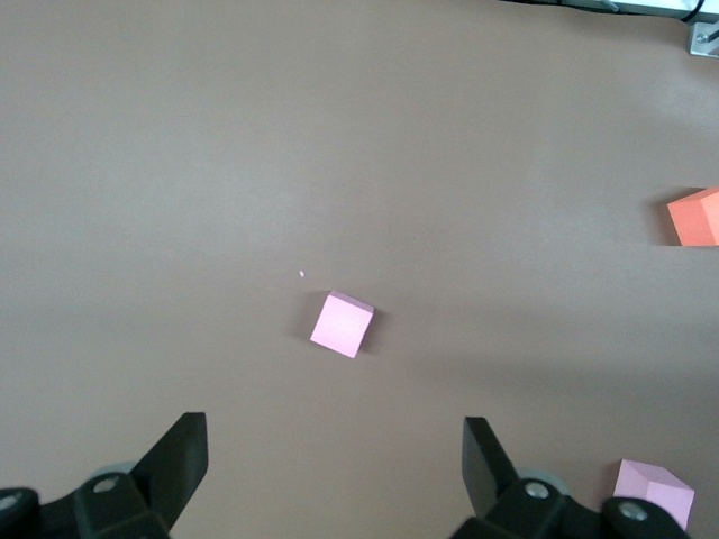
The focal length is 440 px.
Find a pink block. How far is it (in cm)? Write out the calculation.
Position in the image: (345, 317)
Endpoints: (332, 348), (353, 299)
Size in the image = √((353 - 332)² + (348 - 299)²) = 53 px
Physical size ≈ 6.7 cm
Depth = focal length · physical size / size in the image = 440 · 6.7 / 53 = 55.6 cm
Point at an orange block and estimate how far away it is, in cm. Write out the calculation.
Position in the image: (694, 212)
Endpoints: (693, 194), (693, 245)
Size in the image = 245 - 194 = 51 px
Physical size ≈ 6.7 cm
Depth = focal length · physical size / size in the image = 440 · 6.7 / 51 = 57.8 cm
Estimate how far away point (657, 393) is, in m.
0.60
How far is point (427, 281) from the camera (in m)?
0.60
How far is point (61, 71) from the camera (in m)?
0.59
